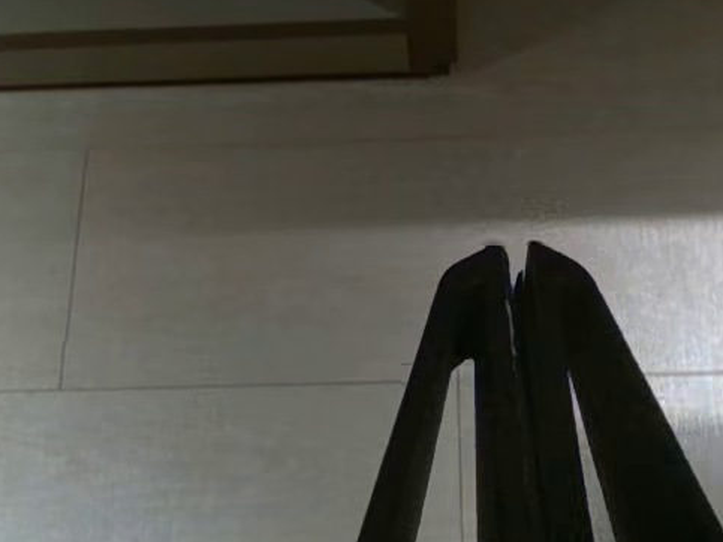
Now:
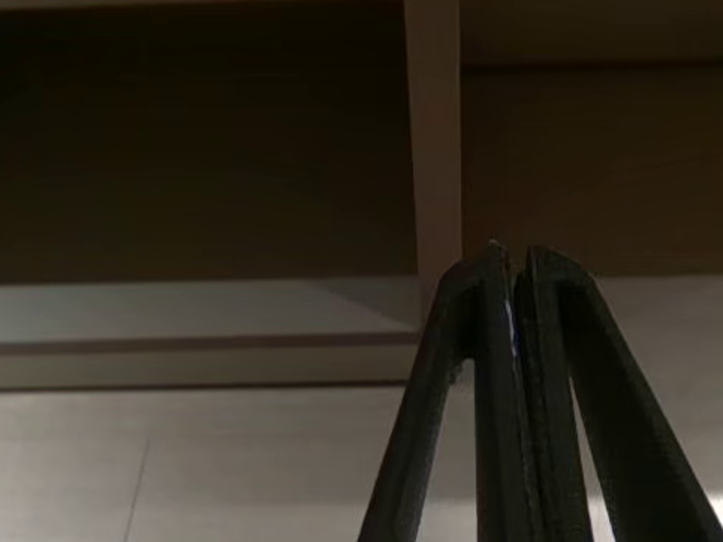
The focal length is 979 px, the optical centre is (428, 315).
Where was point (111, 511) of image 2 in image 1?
[53, 243]
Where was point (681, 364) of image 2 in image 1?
out of view
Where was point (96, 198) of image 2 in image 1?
out of view
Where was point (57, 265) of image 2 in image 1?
out of view
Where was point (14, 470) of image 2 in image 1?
out of view
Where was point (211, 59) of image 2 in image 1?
out of view
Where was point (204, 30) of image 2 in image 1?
out of view
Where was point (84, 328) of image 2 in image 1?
out of view
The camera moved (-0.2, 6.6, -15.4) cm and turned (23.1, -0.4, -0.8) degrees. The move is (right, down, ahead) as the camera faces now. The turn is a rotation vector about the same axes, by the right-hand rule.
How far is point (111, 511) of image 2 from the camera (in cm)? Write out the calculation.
In image 1: (53, 243)
Lens distortion: small
With the camera's turn undone = (53, 243) rotated by (-23.1, 0.4, 0.8) degrees = (40, 644)
Disparity in y = 644 − 511 = 133 px
Pixels from centre = 644 − 315 = 329 px
Depth = (focal length × move down − pixels from centre × move ahead) / disparity = (979 × 6.6 − 329 × (-15.4)) / 133 = (6461.4 − (-5066.6)) / 133 = 11528 / 133 = 86.7 cm
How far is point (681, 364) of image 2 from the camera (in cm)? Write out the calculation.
In image 1: out of view, so can't triangulate
Estimated depth ≈ 95.3 cm
